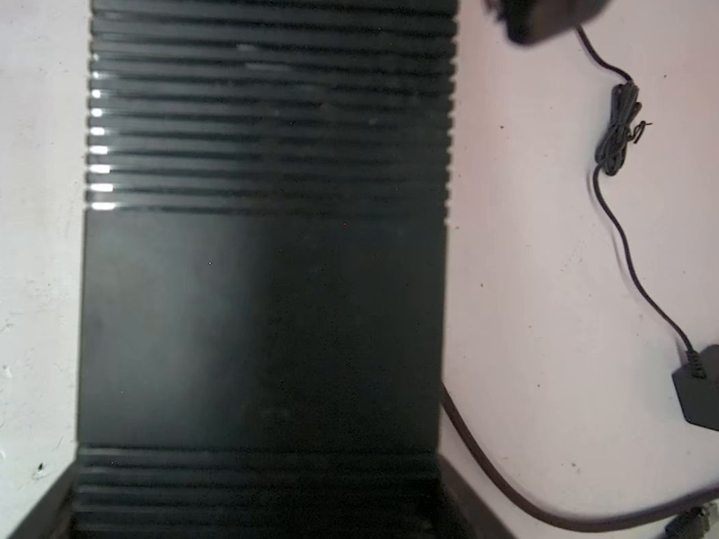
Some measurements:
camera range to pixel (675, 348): 39.2 centimeters
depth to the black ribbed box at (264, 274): 7.8 centimeters
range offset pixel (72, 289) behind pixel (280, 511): 10.0 centimeters
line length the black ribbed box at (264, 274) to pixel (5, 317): 16.3 centimeters
